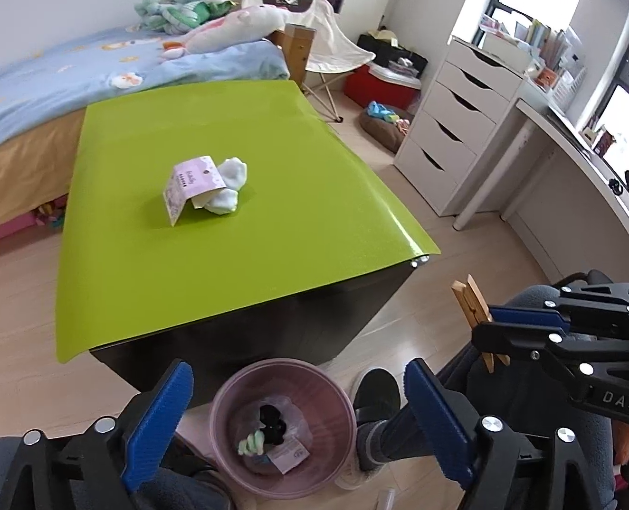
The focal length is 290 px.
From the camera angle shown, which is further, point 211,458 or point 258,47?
point 258,47

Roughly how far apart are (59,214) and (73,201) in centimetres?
61.8

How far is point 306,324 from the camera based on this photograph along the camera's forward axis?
367 mm

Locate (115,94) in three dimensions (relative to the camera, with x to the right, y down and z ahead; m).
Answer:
(-0.435, -0.381, 0.473)

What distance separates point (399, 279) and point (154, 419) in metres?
0.358

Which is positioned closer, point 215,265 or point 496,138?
point 215,265

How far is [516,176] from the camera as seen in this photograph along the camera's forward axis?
3.595 ft

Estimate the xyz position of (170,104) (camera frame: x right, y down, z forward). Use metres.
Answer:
(-0.278, -0.310, 0.476)

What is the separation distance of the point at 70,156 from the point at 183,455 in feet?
2.387

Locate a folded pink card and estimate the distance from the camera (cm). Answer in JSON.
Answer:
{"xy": [189, 184], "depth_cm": 28.4}

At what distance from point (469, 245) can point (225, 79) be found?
1049 millimetres

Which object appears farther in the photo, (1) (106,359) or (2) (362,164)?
(2) (362,164)

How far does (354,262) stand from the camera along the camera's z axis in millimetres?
323

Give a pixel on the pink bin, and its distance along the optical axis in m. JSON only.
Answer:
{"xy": [281, 429], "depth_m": 0.486}

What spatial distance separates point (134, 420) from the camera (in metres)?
0.064

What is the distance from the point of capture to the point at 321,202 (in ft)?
1.229

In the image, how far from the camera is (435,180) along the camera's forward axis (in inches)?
43.72

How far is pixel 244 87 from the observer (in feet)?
1.913

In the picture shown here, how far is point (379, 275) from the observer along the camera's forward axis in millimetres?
341
